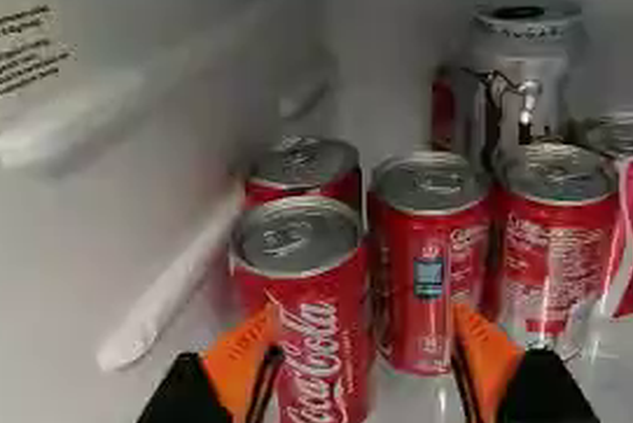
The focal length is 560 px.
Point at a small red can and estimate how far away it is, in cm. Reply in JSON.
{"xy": [428, 197], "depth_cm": 24.3}
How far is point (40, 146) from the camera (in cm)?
16.4
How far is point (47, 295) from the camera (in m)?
0.18
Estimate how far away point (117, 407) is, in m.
0.21
